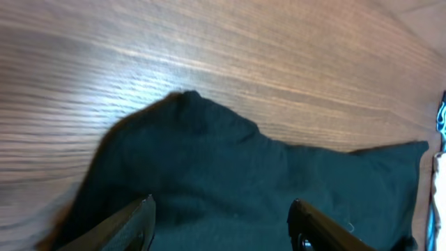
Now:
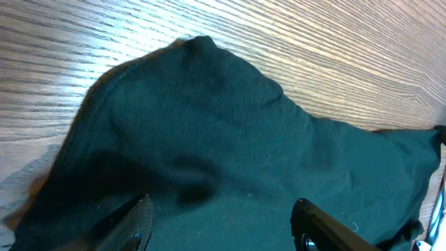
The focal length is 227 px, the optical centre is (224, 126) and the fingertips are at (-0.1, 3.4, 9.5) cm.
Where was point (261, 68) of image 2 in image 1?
[240, 108]
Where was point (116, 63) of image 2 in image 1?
[124, 116]
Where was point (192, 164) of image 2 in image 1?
[186, 192]
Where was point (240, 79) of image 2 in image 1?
[220, 122]
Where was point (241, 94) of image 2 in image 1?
[221, 134]
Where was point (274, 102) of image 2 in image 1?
[248, 138]
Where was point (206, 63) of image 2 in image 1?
[193, 111]
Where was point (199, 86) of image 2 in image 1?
[188, 129]
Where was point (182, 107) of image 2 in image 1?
[176, 146]
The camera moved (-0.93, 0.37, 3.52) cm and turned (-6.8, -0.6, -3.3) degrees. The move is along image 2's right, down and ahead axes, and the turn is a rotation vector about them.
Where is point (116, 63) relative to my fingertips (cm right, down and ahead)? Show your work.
Match in image 1: (124, 116)
Lens distortion: small
With the camera's turn undone = (124, 116) rotated by (6.8, 0.6, 3.3) degrees = (127, 83)
Parallax in y = 83 − 63 = 20 px
Pixels from centre = 83 − 126 = -43 px
Depth = (focal length × move down − pixels from centre × move ahead) ÷ parallax = (227 × 0.37 − (-43) × 3.52) ÷ 20 = (83.99 − (-151.36)) ÷ 20 = 235.35 ÷ 20 = 11.8 cm
Right of the camera = (x − centre x) × depth ÷ focal length = (116 − 224) × 11.8 ÷ 227 = -5.6 cm
Down from the camera = (y − centre y) × depth ÷ focal length = (63 − 126) × 11.8 ÷ 227 = -3.3 cm
From the fingertips = (right, down, depth) − fingertips = (-5.6, -3.3, 11.8) − (-0.1, 3.4, 9.5) = (-5.5, -6.7, 2.3) cm
Would closing now pinch that exact spot? no
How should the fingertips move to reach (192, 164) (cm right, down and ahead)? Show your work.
Match in image 1: (186, 192)
Lens distortion: small
With the camera's turn undone = (186, 192) rotated by (6.8, 0.6, 3.3) degrees = (187, 161)
Parallax in x = 187 − 192 = -5 px, too small to triangulate
Estimated depth ≈ 14.4 cm
Right of the camera = (x − centre x) × depth ÷ focal length = (192 − 224) × 14.4 ÷ 227 = -2.0 cm
Down from the camera = (y − centre y) × depth ÷ focal length = (164 − 126) × 14.4 ÷ 227 = 2.4 cm
From the fingertips = (right, down, depth) − fingertips = (-2.0, 2.4, 14.4) − (-0.1, 3.4, 9.5) = (-1.9, -1.0, 4.9) cm
Would closing now pinch that exact spot? no
